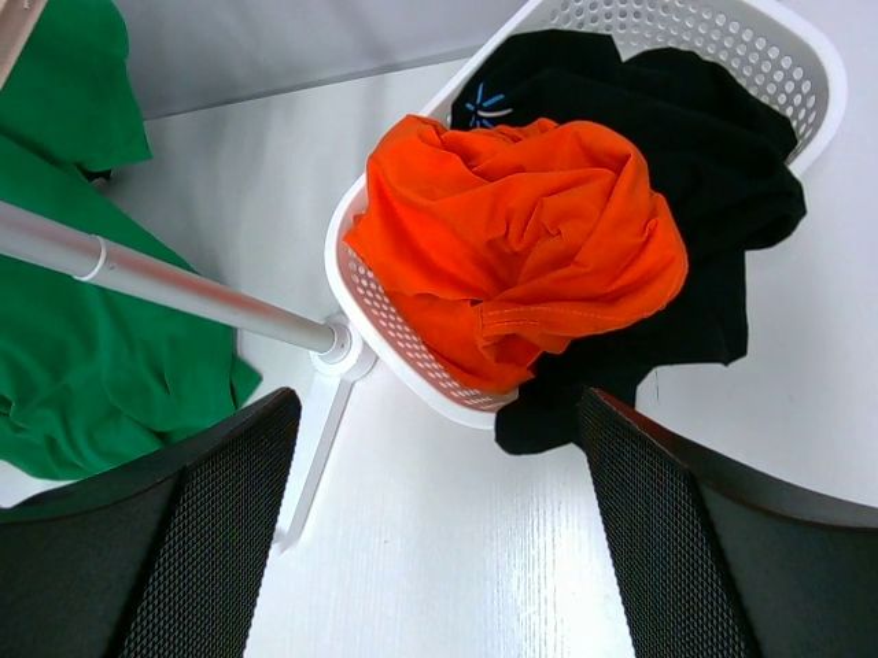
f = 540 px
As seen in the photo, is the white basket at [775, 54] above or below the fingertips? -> above
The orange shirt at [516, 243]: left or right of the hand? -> right
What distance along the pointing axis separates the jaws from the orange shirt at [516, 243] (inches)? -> 7.1 inches
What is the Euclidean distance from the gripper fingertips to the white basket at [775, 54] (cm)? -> 38.3 centimetres
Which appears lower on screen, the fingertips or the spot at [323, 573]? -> the spot at [323, 573]
